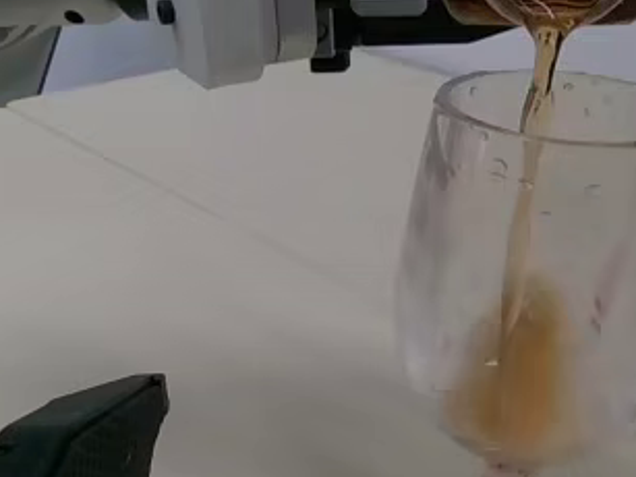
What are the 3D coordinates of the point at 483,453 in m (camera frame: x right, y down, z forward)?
(0.042, 0.054, 0.199)

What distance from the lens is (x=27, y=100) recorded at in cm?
76.9

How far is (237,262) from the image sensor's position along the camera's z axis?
479 mm

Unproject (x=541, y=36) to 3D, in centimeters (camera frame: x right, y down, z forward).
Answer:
(4.8, -4.3, 17.8)

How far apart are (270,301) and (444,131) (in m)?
0.272

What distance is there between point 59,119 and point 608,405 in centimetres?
62.8

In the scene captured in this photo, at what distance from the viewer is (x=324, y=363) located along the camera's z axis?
38.5 centimetres

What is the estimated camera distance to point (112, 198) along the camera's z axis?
56.6 centimetres

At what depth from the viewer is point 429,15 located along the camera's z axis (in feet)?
0.776

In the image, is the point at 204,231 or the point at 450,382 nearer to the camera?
the point at 450,382

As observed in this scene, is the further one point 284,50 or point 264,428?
point 264,428

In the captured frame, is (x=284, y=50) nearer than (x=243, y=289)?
Yes

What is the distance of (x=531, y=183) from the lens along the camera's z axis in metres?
0.165

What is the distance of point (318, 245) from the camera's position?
19.67 inches

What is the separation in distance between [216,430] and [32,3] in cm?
18.4

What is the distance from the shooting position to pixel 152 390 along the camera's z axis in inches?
3.83

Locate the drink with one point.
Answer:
[531,139]
